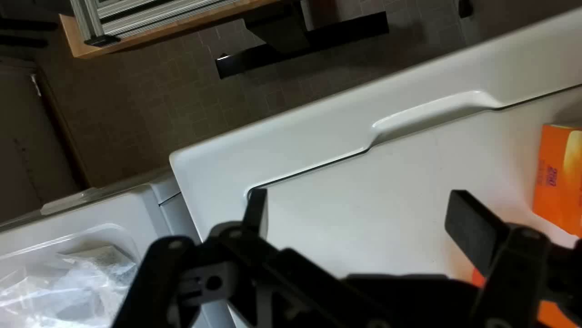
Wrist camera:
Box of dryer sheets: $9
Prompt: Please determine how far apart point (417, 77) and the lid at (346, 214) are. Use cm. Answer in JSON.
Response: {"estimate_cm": 19.1}

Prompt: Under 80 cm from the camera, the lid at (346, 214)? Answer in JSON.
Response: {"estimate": true}

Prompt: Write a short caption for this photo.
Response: Gripper above a white appliance

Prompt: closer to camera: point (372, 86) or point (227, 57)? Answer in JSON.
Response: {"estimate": "point (372, 86)"}

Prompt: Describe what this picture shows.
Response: A black gripper is held over the white top of what looks like a laundry appliance, with an orange box at the right and a clear plastic bag at the lower left.

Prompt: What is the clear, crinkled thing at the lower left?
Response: It looks like a clear plastic bag.

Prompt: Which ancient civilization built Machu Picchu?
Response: Machu Picchu was built by the Inca, in the 15th century.

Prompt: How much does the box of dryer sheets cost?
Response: $9

